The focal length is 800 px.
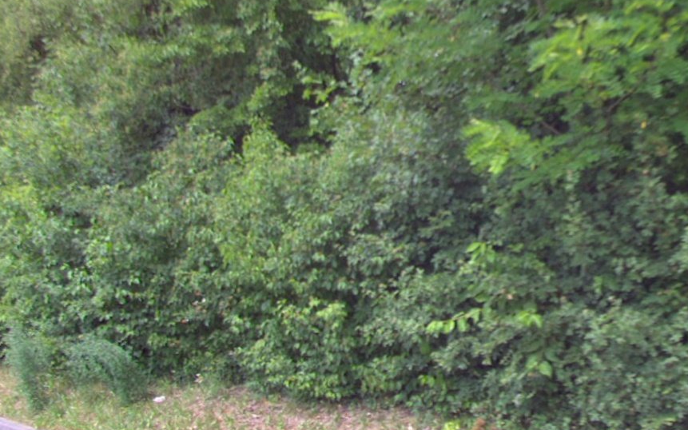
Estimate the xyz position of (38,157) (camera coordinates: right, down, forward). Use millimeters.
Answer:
(-3304, -583, 9181)

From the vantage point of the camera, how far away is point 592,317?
14.6 ft

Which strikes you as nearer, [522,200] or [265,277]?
[522,200]

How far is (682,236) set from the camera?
428cm

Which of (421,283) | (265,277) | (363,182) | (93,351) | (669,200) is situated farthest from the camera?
(93,351)

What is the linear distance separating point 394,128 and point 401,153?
0.28 meters

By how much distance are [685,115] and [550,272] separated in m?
1.15

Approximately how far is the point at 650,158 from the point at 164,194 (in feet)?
14.3

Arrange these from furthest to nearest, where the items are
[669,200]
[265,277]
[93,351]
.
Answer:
1. [93,351]
2. [265,277]
3. [669,200]

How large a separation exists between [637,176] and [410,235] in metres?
1.73

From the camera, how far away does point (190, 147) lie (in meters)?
8.19

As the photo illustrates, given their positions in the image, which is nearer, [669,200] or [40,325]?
[669,200]

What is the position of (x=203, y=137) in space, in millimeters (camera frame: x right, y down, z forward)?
(-1226, -653, 7308)

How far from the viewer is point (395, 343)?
18.4ft

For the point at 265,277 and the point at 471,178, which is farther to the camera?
the point at 265,277

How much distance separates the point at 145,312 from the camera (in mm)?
8422

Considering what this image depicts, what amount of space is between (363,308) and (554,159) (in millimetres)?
2557

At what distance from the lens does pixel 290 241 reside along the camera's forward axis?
6.23 meters

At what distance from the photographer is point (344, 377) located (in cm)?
625

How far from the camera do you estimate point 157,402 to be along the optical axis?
319 inches

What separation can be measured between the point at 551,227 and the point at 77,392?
6.40 m

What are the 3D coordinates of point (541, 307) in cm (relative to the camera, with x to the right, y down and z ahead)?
(117, 53, 461)

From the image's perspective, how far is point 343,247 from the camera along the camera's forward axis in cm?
576
